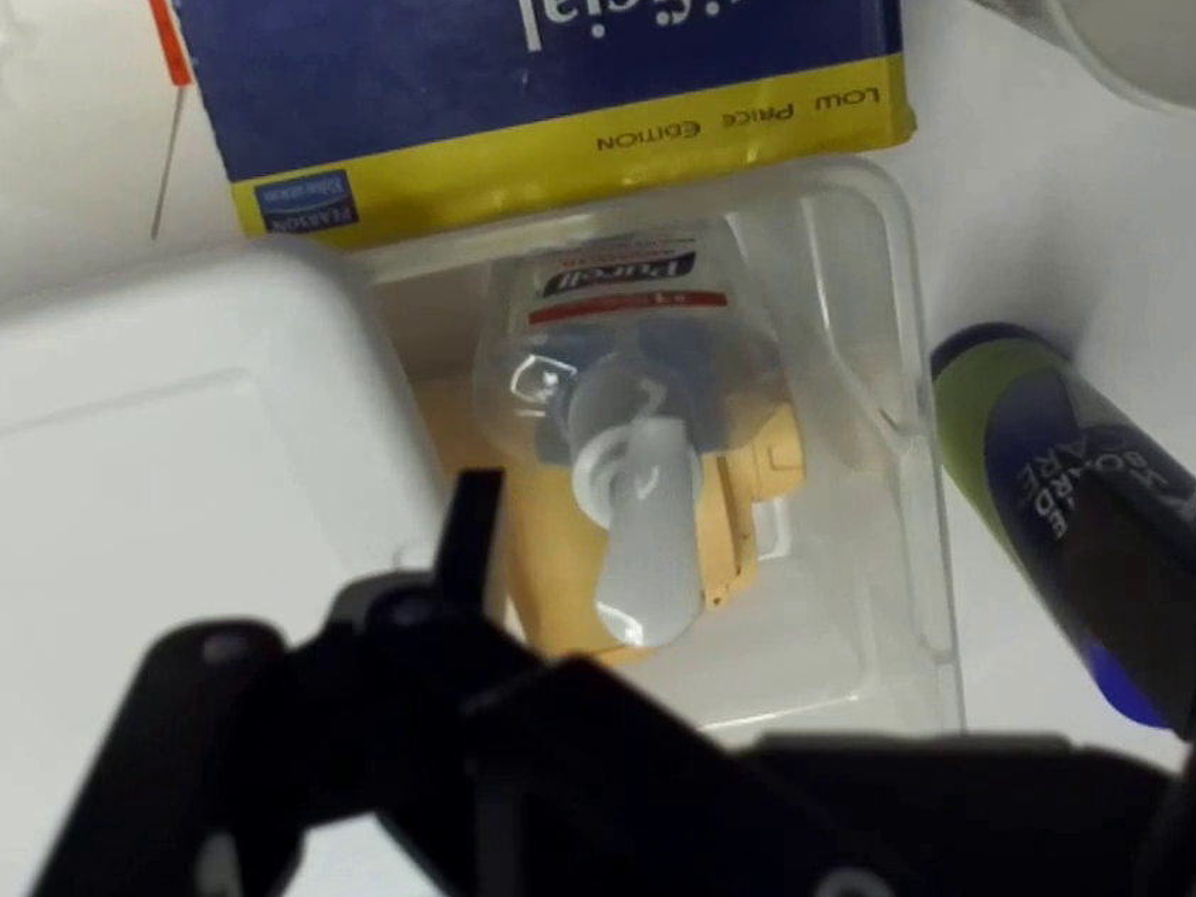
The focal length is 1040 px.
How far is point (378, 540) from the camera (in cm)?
23.1
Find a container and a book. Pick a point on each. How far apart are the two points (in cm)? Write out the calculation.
Container: at (823, 653), depth ≈ 39.0 cm
Book: at (495, 46), depth ≈ 27.0 cm
Difference across the image ≈ 21.9 cm
Depth difference = 39.0 - 27.0 = 12.0 cm
Straight-line distance = sqrt(difference across the image^2 + depth difference^2) = sqrt(21.9^2 + 12.0^2) = 25.0 cm
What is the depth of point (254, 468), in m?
0.226
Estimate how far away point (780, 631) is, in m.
0.391
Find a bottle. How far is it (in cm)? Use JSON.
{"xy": [627, 373], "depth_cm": 21.3}
